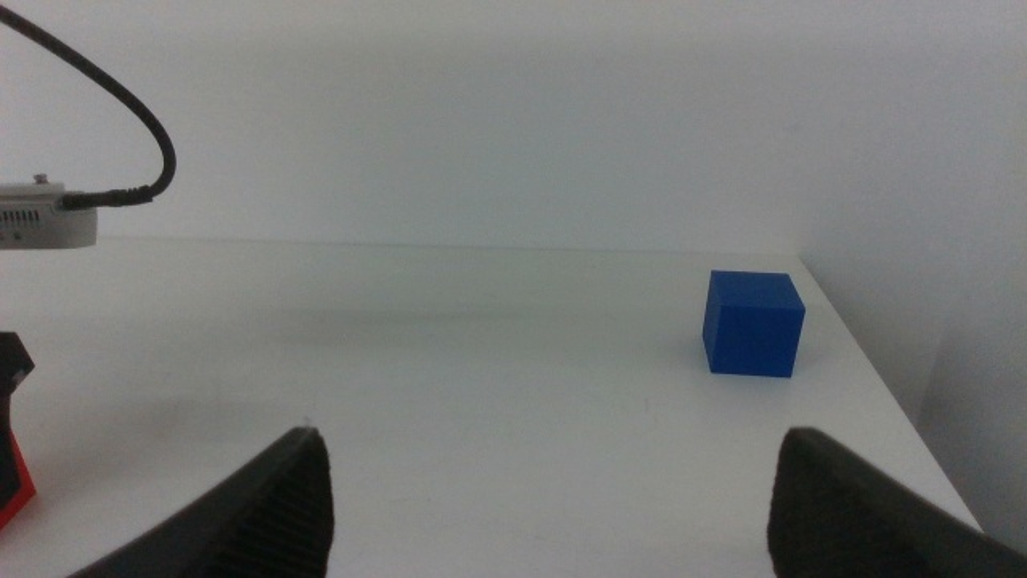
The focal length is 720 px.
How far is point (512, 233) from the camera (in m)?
0.656
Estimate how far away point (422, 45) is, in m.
0.587
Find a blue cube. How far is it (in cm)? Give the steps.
Location: (755, 304)
Opposite edges: (750, 375), (757, 274)
Size in pixels = √((757 − 750)² + (375 − 274)²) = 101 px
Physical size ≈ 6.7 cm
Distance from the camera = focal length × physical size / size in pixels = 720 × 6.7 / 101 = 47.8 cm
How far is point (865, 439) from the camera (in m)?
0.421
